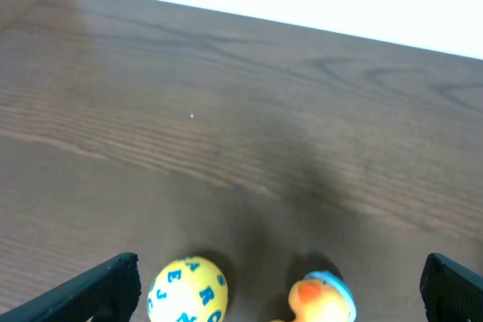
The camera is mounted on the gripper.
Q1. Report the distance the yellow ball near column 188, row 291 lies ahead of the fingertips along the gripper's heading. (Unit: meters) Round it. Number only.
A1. 0.09

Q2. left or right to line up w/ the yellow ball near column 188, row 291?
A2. left

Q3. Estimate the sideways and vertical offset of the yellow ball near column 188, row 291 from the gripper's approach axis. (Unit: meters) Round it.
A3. left: 0.07, down: 0.12

